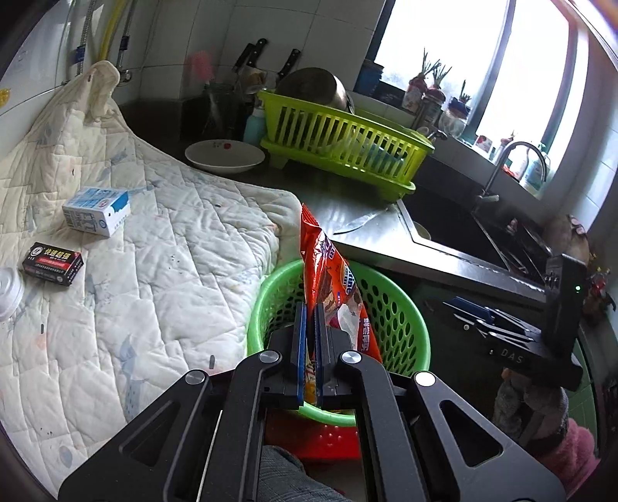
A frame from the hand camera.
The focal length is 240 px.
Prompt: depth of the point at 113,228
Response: Estimated at 9.8in.

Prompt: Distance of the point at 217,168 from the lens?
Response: 16.6in, roughly.

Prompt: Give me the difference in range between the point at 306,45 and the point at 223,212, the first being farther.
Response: It's 8.4in farther away.

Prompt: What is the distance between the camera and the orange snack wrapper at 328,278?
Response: Around 5.8in.

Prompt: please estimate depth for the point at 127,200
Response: It's about 10.7in away.

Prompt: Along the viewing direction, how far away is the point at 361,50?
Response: Looks like 22.3in.

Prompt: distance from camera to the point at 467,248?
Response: The point at 467,248 sits about 28.1in away.

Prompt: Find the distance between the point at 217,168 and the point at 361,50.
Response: Around 24.5in.

